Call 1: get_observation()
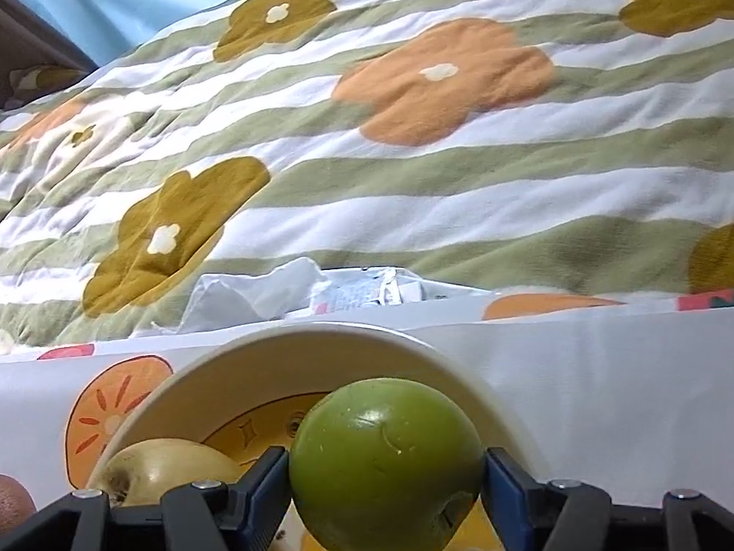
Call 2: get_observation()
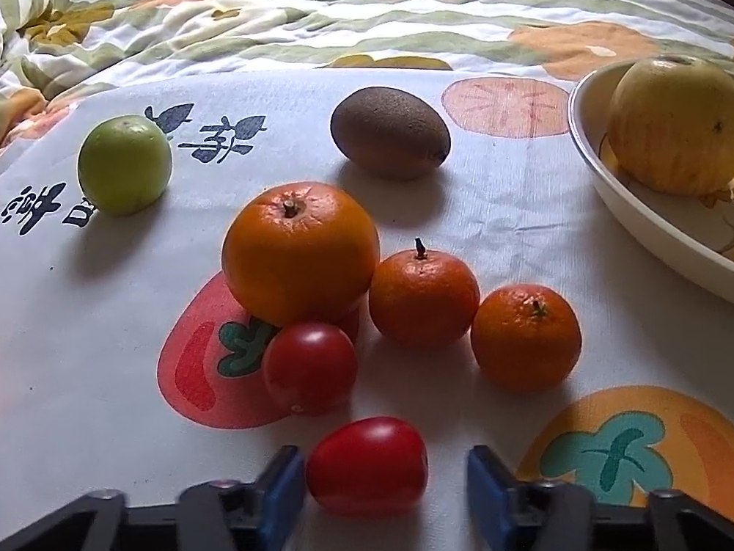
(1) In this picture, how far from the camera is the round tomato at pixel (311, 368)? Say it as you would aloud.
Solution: Seventeen centimetres.
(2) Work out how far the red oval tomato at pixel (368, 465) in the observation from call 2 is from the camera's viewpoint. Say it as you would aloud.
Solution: Thirteen centimetres.
